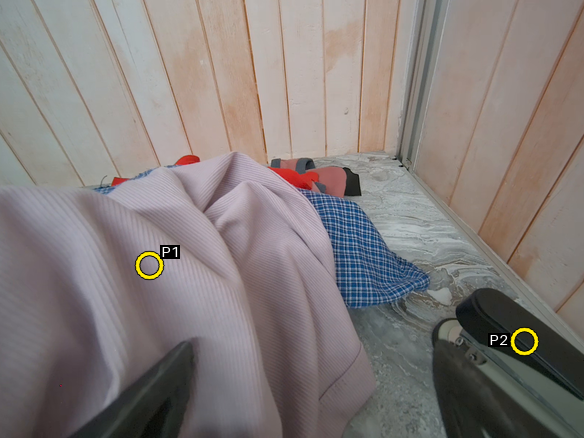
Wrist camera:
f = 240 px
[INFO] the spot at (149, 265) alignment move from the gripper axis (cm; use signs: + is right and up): [-5.7, +3.3]
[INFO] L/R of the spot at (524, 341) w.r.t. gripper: right
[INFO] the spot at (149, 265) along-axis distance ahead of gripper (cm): 0.9
